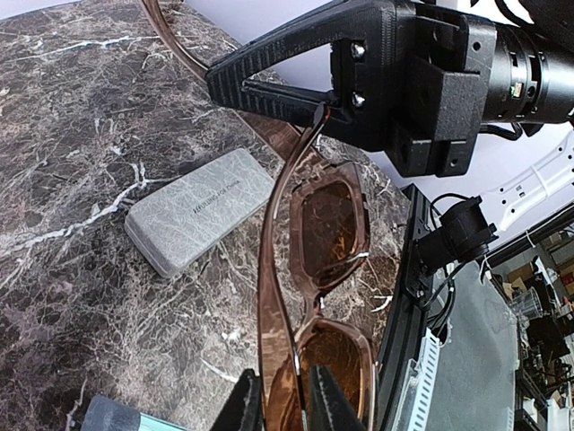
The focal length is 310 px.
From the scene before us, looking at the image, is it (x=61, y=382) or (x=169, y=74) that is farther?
(x=169, y=74)

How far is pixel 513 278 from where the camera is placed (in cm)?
280.0

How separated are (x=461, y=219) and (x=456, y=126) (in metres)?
0.372

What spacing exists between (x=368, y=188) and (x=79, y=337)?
1.552 feet

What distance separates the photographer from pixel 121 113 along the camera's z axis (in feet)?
1.017

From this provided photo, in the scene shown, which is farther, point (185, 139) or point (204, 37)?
point (204, 37)

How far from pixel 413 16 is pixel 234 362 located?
0.883ft

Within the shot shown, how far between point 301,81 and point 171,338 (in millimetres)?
535

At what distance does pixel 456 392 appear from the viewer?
378 millimetres

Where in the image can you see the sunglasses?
(331, 235)

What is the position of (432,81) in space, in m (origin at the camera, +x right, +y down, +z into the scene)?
(0.052, -0.046, 0.089)

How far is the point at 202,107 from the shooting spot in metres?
0.390

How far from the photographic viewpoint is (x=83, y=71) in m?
0.305

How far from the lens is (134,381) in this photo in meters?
0.193

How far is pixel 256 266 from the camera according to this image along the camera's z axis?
31.2 centimetres

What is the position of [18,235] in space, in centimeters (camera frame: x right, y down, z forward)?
(-21.4, 1.5, 18.9)

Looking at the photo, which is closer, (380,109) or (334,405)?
(334,405)

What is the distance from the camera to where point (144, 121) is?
324 millimetres
